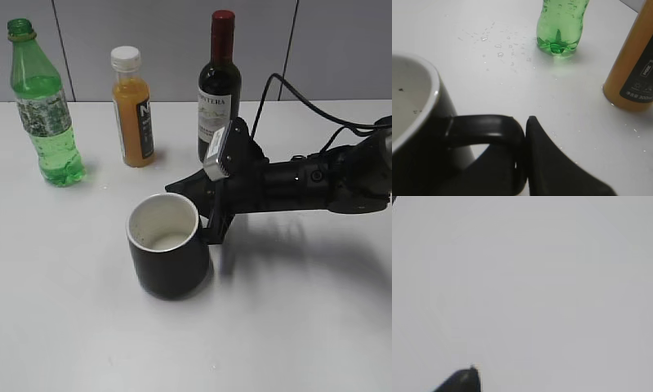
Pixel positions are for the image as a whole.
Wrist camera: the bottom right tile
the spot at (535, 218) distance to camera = 19.0 inches
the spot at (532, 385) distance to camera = 14.0 inches
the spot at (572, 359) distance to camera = 14.4 inches
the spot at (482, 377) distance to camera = 14.4 inches
